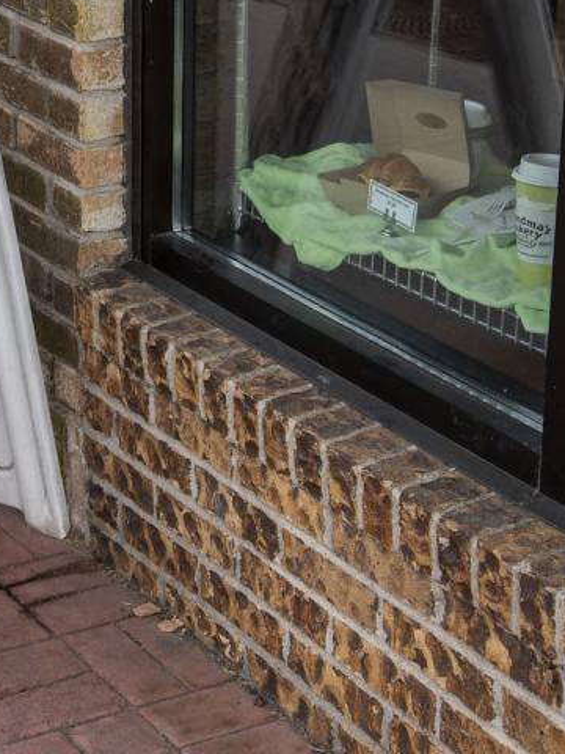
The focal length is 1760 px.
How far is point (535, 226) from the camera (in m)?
2.67
